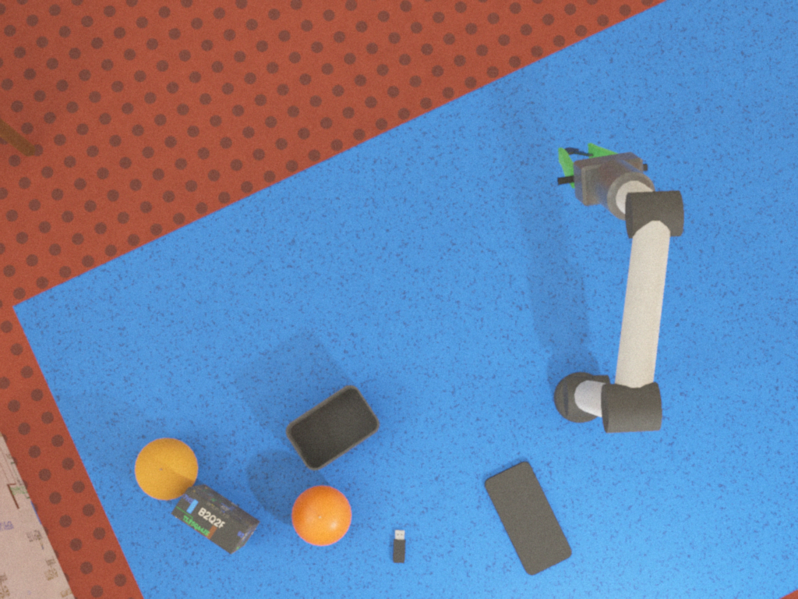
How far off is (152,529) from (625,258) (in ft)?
2.440

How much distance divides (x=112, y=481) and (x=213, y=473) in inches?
5.38

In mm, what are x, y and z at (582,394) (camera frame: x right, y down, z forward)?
(227, 117, 1721)

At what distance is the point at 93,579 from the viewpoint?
2.802 metres

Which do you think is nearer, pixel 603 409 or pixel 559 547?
pixel 603 409

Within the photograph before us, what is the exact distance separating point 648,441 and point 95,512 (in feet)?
4.409

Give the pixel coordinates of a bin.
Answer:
(332, 427)

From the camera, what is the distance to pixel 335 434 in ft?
6.219

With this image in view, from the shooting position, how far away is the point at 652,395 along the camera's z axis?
1461 mm

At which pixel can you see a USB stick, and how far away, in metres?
(399,547), 1.875 metres

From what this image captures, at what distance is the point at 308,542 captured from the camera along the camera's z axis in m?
1.839

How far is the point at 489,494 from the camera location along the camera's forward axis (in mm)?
1883

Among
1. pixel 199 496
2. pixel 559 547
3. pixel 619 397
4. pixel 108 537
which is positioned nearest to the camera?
pixel 619 397

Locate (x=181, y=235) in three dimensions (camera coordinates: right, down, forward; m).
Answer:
(-0.301, -0.089, 1.927)

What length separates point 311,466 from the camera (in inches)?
73.22

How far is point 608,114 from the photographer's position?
6.383 ft

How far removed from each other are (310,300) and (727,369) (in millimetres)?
579

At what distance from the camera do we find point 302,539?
1884 mm

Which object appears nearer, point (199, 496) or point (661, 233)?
point (661, 233)
